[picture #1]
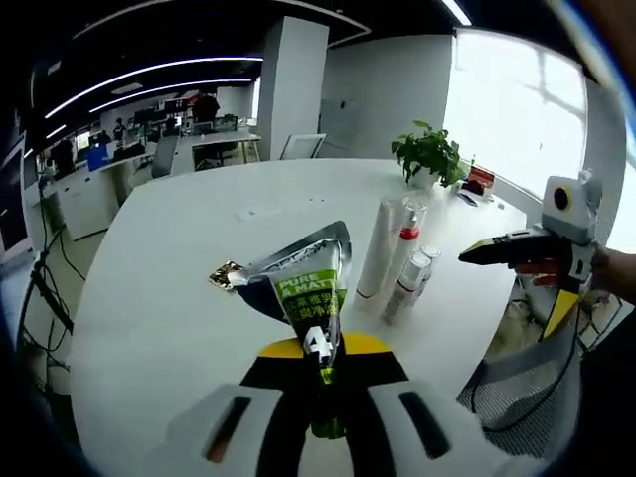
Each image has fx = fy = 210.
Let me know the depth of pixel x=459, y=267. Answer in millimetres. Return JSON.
{"answer_mm": 432}
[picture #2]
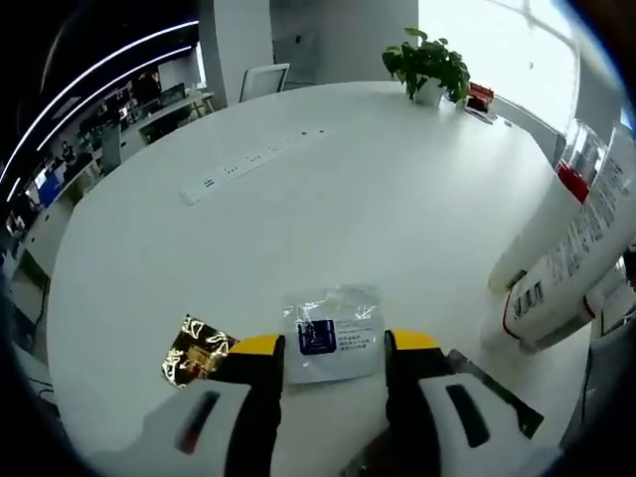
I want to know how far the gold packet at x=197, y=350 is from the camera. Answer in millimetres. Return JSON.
{"answer_mm": 123}
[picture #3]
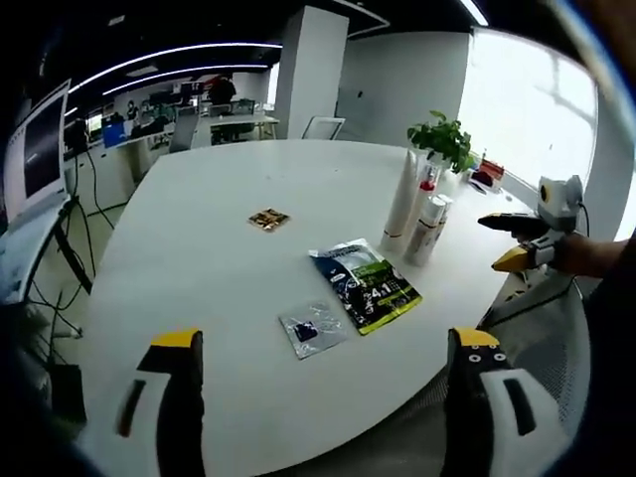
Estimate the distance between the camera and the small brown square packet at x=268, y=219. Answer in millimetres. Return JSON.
{"answer_mm": 409}
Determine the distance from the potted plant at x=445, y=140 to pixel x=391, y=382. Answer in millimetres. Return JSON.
{"answer_mm": 1048}
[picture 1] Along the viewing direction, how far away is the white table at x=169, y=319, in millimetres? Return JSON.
{"answer_mm": 245}
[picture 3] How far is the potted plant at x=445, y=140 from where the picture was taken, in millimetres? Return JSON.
{"answer_mm": 821}
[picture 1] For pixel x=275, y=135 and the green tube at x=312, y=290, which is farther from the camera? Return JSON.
{"answer": "pixel x=275, y=135"}
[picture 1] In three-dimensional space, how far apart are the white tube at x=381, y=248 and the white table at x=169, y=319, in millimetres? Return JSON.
{"answer_mm": 333}
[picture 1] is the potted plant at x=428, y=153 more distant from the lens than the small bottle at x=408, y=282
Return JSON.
{"answer": true}
